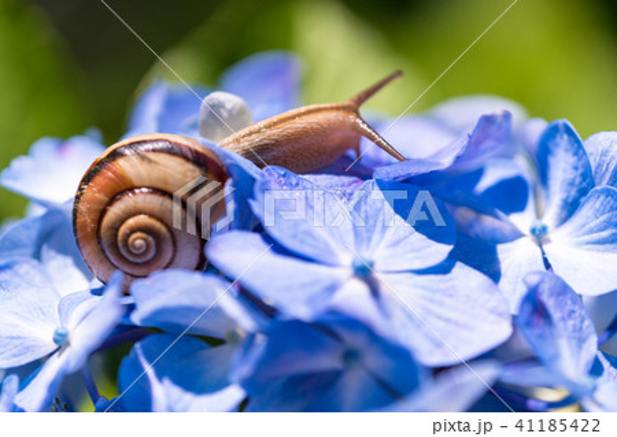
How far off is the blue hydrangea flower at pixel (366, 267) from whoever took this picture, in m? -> 0.15 metres.
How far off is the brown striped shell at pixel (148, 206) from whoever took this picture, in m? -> 0.16 metres.
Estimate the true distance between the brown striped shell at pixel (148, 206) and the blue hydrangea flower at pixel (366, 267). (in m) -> 0.03 metres.
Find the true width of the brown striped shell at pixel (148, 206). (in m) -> 0.02 metres.
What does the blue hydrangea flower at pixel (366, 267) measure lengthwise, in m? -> 0.04 metres.
